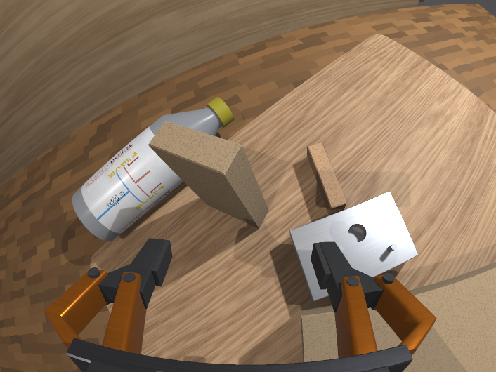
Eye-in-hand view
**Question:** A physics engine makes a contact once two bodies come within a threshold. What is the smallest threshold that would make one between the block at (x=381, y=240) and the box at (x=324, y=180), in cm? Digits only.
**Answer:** 0.5

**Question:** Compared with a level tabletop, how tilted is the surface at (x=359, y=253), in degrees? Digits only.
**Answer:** 0

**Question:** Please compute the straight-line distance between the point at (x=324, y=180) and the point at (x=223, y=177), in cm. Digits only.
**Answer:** 11.1

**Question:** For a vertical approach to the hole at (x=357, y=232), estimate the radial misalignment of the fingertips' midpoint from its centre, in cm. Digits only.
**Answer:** 7.6

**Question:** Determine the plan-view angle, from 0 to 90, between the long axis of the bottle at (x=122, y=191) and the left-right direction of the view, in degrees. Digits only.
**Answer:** 38

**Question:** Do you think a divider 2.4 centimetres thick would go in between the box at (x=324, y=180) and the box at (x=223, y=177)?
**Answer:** yes

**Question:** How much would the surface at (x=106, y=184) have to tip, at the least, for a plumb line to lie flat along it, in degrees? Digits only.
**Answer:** 73

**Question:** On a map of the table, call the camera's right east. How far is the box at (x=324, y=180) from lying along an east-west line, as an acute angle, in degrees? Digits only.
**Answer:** 77

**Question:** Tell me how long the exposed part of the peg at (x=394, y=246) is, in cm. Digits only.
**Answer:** 1.1

